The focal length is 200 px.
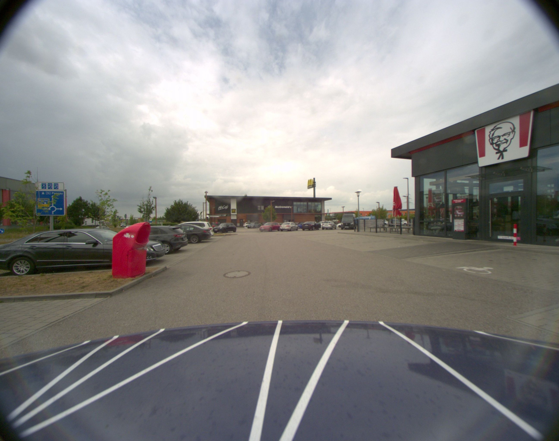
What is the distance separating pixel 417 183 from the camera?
1330 cm

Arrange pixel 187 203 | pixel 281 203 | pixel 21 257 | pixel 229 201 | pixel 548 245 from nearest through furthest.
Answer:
pixel 21 257 < pixel 548 245 < pixel 187 203 < pixel 229 201 < pixel 281 203

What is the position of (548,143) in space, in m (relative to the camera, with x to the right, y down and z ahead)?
(10.66, -3.15, 7.82)

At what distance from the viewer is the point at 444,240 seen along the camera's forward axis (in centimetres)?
1142

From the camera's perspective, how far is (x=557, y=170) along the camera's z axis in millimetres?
6821

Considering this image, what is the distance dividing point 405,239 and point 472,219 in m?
3.33

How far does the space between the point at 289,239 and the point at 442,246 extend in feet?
31.0

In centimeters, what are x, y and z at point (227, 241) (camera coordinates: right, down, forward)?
(-437, 155, 1605)

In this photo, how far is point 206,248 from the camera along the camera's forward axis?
40.6 feet

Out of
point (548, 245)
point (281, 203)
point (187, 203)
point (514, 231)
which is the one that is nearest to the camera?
point (514, 231)

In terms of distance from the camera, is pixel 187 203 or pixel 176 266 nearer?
pixel 176 266

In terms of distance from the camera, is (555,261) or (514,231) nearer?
(555,261)

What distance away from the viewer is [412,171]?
13.4m

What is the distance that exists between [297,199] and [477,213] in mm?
56154

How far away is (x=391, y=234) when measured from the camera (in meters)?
16.7

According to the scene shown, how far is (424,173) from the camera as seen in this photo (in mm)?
12768

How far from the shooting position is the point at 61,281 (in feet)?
19.0

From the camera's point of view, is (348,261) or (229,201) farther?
(229,201)

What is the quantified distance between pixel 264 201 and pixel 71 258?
187ft

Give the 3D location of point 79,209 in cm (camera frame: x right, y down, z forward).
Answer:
(-5666, -375, 5515)

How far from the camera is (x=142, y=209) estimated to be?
24.7 metres

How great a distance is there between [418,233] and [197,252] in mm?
14176

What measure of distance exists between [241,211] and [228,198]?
5.63m
